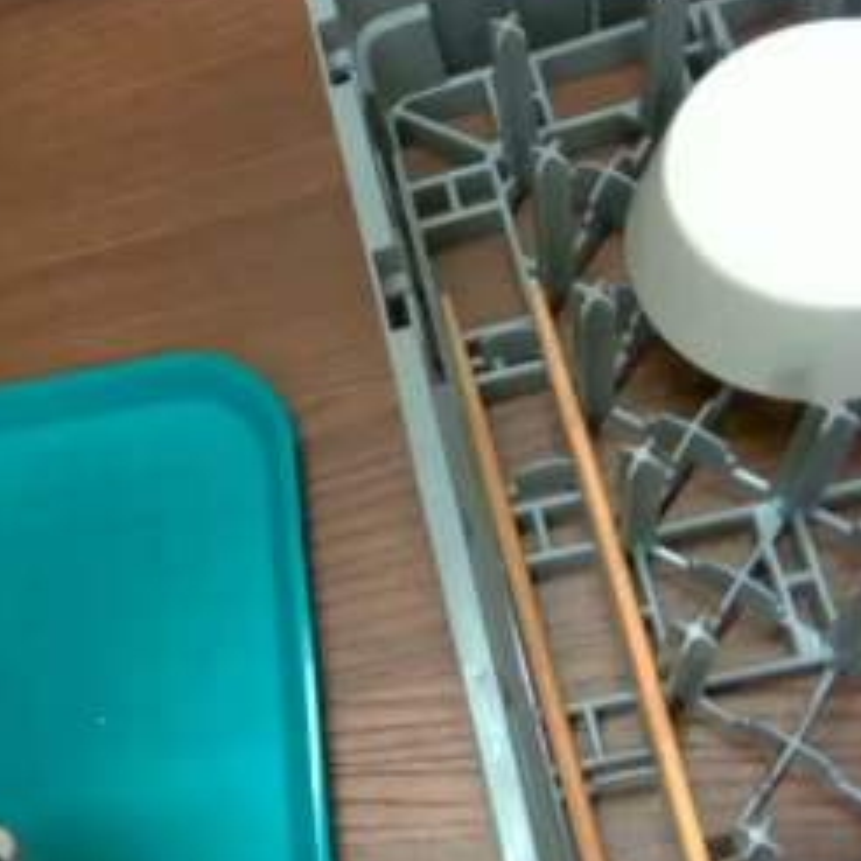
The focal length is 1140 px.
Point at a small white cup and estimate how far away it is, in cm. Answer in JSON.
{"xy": [827, 204], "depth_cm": 32.5}
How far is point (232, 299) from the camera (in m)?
0.482
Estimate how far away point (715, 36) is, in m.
0.436
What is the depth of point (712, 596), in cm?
38.1
